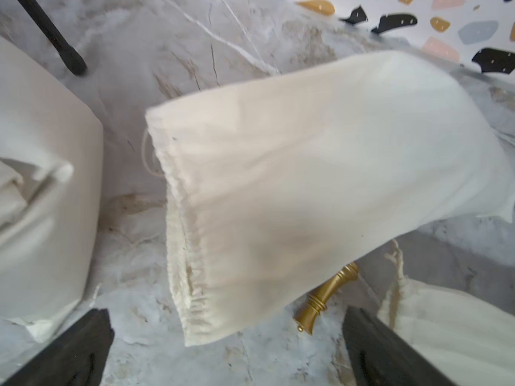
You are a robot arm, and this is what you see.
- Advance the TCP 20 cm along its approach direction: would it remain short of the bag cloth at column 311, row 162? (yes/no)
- no
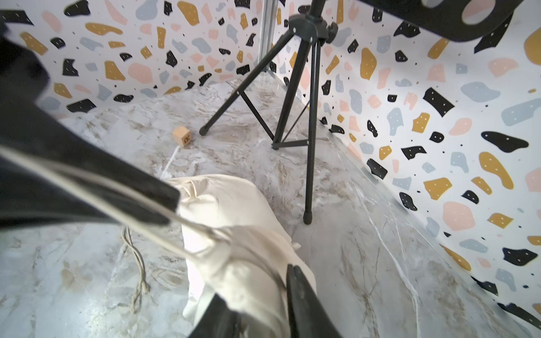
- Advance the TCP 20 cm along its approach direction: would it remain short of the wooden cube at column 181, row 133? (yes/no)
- yes
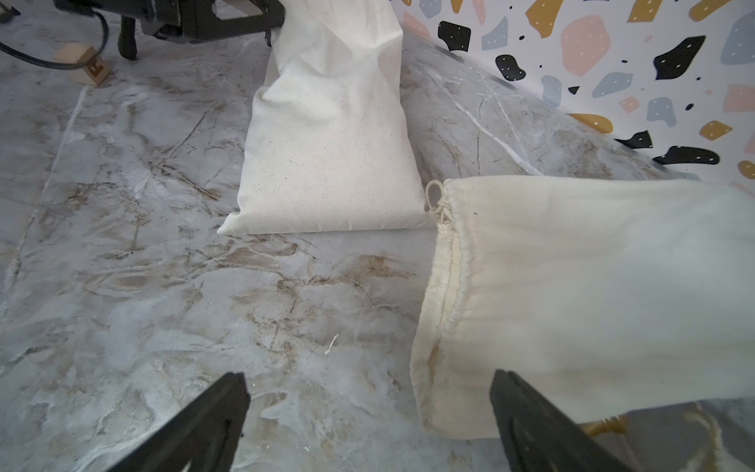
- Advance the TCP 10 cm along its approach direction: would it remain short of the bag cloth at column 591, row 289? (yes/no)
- no
